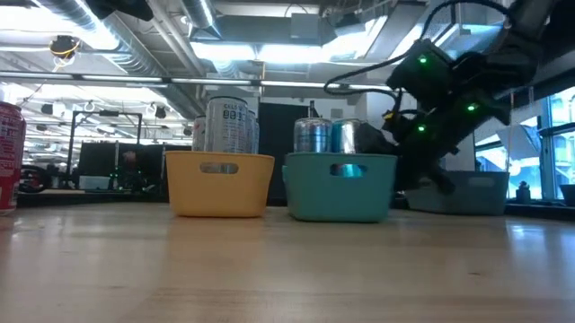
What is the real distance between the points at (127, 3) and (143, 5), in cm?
1.6
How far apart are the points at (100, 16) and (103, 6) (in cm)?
1.8
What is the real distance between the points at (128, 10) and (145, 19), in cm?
2.0
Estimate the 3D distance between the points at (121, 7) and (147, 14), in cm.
3.1
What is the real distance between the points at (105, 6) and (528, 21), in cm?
56.2
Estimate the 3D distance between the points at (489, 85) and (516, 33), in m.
0.069
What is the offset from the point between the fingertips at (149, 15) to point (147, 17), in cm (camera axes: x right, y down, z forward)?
0.0, 0.4, -0.3
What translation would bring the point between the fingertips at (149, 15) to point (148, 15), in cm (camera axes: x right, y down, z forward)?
0.1, 0.2, -0.5
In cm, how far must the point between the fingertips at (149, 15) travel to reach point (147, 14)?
0.6
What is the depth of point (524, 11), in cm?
37.5
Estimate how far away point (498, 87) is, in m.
0.366
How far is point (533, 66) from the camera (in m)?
0.356
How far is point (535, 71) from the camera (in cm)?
35.5
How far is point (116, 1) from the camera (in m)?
0.327
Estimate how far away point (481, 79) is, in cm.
38.1
